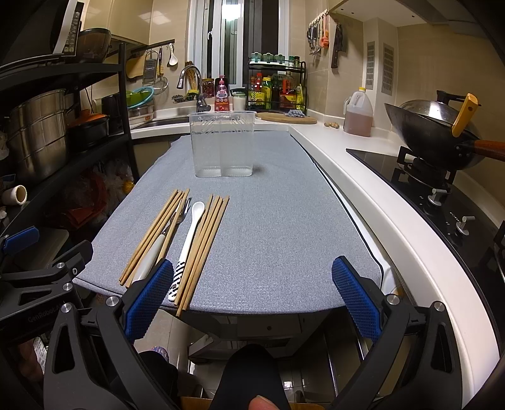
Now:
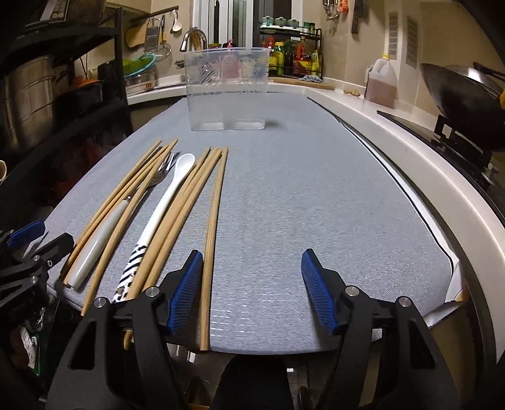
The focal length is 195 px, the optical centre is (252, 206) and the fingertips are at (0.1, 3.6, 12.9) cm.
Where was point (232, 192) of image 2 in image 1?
[230, 229]
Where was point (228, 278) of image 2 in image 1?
[231, 276]
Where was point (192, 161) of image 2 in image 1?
[202, 207]
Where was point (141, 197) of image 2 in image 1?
[173, 232]
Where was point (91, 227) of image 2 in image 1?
[140, 252]
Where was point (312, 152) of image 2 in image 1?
[286, 195]
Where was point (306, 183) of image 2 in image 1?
[278, 220]
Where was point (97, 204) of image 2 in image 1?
[137, 235]
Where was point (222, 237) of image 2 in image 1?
[227, 256]
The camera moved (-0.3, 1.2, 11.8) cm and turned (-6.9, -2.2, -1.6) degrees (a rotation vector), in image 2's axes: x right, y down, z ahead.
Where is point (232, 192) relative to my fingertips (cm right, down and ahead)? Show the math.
Same point in image 1: (230, 229)
Lens distortion: small
With the camera's turn undone = (230, 229) rotated by (6.9, 2.2, 1.6) degrees = (237, 205)
Disparity in y = 205 - 192 = 13 px
Pixels from centre = 205 - 206 = -1 px
Depth = (focal length * move down - pixels from centre * move ahead) / disparity = (195 * 1.2 - (-1) * 11.8) / 13 = (234 - (-11.8)) / 13 = 245.8 / 13 = 18.9 cm
Right of the camera = (x - centre x) * depth / focal length = (232 - 252) * 18.9 / 195 = -1.9 cm
Down from the camera = (y - centre y) * depth / focal length = (192 - 206) * 18.9 / 195 = -1.4 cm
Offset = (right, down, depth) - fingertips = (-1.9, -1.4, 18.9) - (0.1, 3.6, 12.9) = (-2.0, -5.0, 6.0) cm
Between the fingers? no
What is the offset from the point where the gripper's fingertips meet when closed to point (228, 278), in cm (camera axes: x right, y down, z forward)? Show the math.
Same point in image 1: (231, 276)
Lens distortion: too large to triangulate
Depth ~ 11.7 cm
Right of the camera ~ -1.5 cm
Down from the camera ~ 4.6 cm
Offset = (right, down, depth) - fingertips = (-1.5, 4.6, 11.7) - (0.1, 3.6, 12.9) = (-1.6, 1.0, -1.2) cm
Between the fingers? yes
